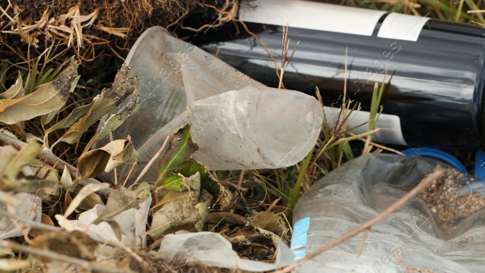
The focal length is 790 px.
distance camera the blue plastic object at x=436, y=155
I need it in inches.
20.9 in
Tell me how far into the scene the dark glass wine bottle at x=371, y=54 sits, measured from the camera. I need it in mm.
503 mm
